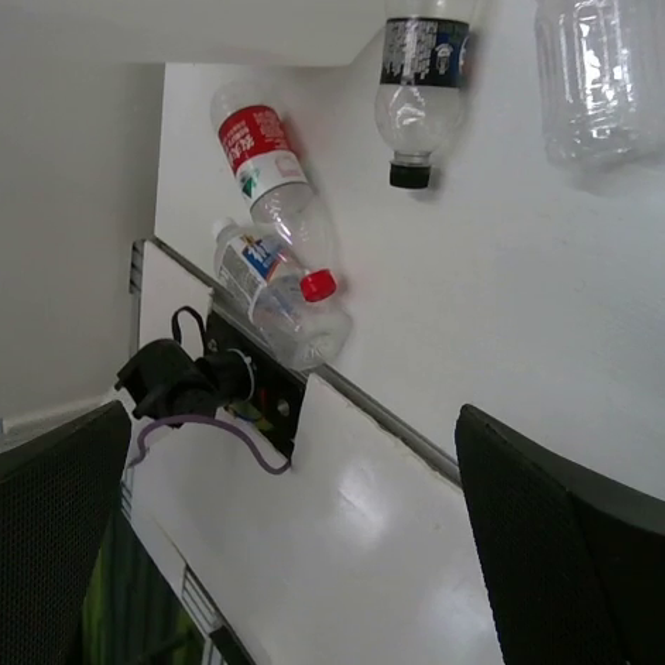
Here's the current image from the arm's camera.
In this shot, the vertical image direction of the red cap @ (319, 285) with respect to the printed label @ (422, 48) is down.
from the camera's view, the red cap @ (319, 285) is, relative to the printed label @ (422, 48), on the left.
